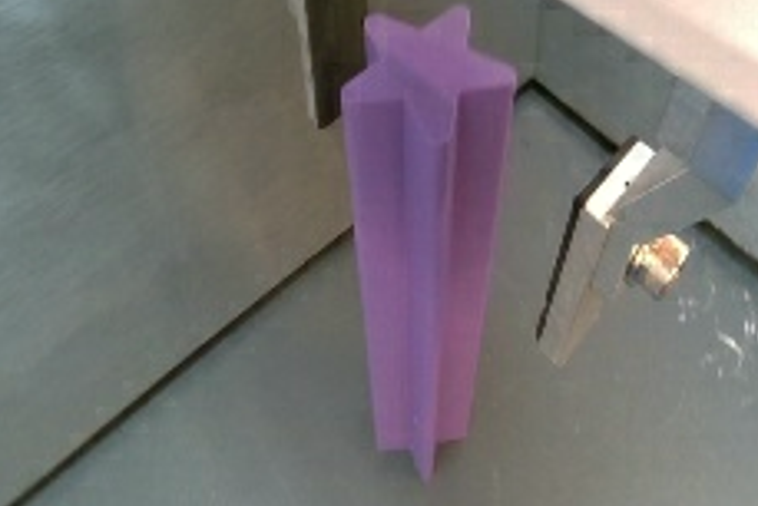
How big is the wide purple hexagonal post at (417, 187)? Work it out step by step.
Actual size ≈ 14.6 cm
Edges: (385, 449), (438, 22)
Size in the image = √((438 - 385)² + (449 - 22)²) = 430 px
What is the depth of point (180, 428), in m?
0.252
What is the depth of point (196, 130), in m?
0.256
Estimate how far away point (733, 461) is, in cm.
24.0
